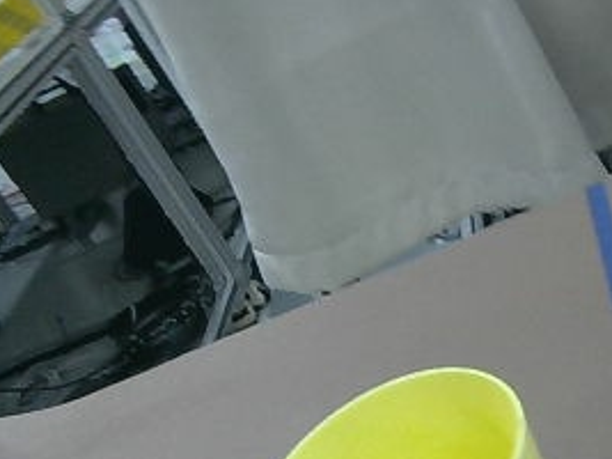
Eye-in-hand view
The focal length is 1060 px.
### Which is at a greater distance from the camera, the spot at (548, 74) or the spot at (390, 216)? Return JSON.
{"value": "spot at (390, 216)"}

### Give the 3D distance separating the spot at (225, 88) and the spot at (390, 216). Report lengths in m. Return JSON.
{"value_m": 0.222}

### Find the depth of the spot at (205, 115). Report lengths in m. Return JSON.
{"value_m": 1.136}

